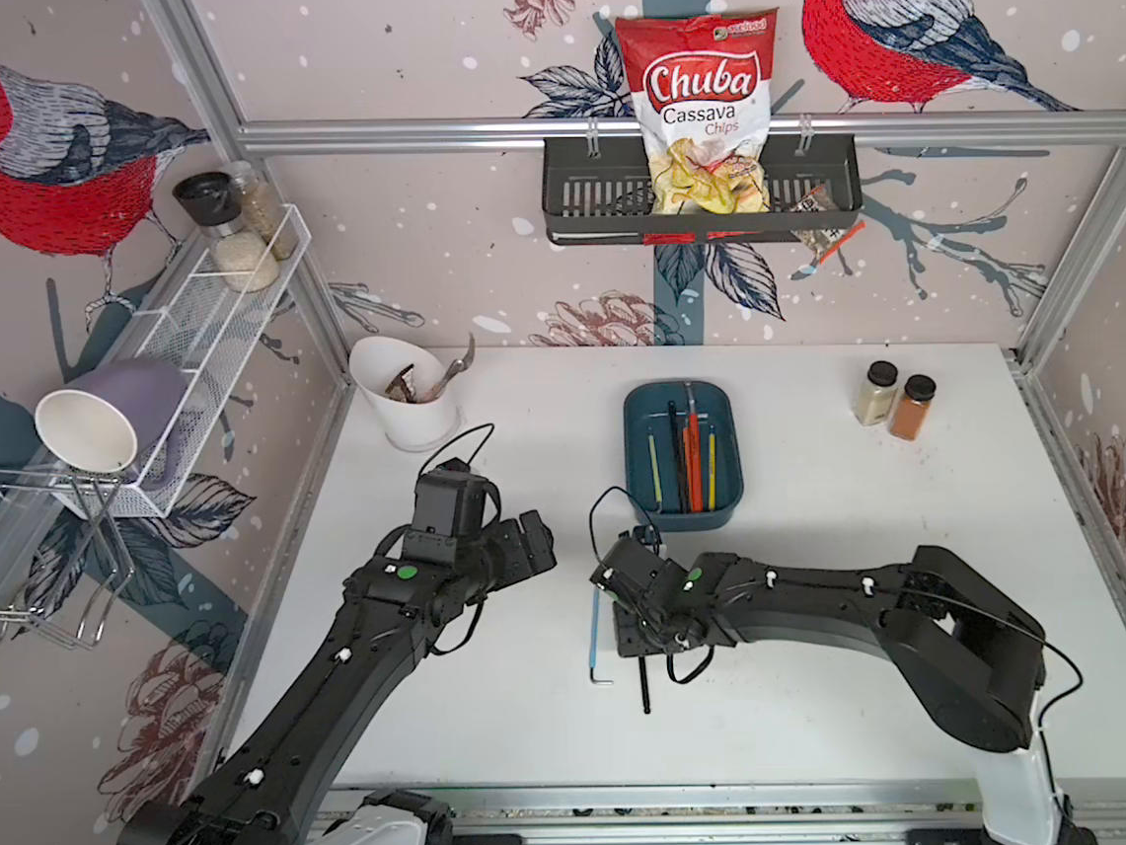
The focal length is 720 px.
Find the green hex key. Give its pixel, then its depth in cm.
(655, 459), 109.7 cm
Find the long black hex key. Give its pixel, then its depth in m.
(671, 404), 1.131 m
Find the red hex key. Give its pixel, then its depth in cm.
(695, 426), 110.9 cm
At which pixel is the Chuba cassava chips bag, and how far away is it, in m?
(701, 94), 0.823 m
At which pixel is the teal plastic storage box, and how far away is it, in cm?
(650, 451), 110.1 cm
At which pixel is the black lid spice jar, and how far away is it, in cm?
(214, 200), 79.1 cm
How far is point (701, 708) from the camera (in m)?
0.86
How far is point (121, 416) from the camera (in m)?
0.62
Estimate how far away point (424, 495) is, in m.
0.65
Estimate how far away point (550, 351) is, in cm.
124.9
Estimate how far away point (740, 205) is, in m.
0.90
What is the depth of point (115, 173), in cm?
78.0
